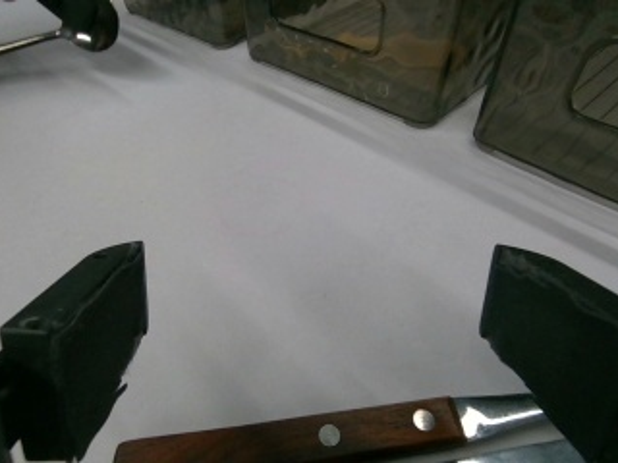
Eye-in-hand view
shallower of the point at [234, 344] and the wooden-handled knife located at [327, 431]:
the wooden-handled knife located at [327, 431]
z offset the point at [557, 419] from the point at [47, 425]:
22 millimetres
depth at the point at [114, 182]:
212 millimetres
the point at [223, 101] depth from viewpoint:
260 millimetres
